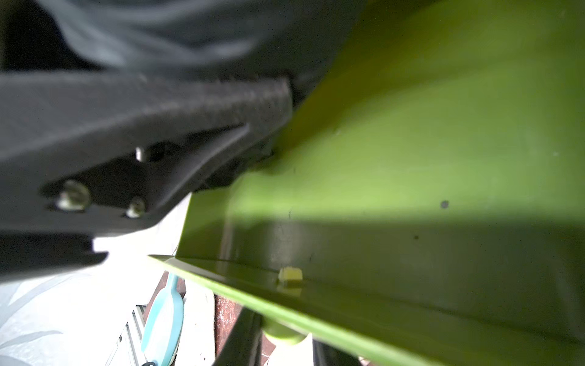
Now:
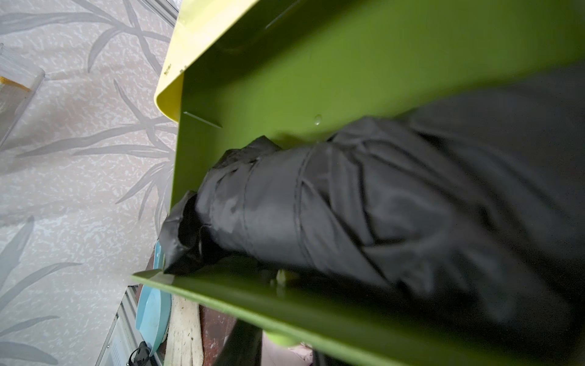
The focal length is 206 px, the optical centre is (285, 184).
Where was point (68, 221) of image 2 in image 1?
hidden
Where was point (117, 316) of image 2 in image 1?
[120, 338]
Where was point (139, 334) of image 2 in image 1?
[143, 357]
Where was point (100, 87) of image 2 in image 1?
hidden
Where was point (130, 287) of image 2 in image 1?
[138, 307]
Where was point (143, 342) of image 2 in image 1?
[148, 363]
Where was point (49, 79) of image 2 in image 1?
hidden
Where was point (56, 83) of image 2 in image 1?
hidden
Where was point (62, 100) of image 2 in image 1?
hidden
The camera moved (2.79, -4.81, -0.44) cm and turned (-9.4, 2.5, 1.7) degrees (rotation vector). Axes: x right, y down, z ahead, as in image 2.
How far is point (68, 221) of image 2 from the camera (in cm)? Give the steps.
In image 1: hidden, so can't triangulate
Estimated depth ≈ 50.9 cm
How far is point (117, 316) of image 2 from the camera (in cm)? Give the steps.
In image 1: (120, 338)
Lens distortion: small, but non-square pixels can throw off triangulation
Estimated depth ≈ 59.3 cm
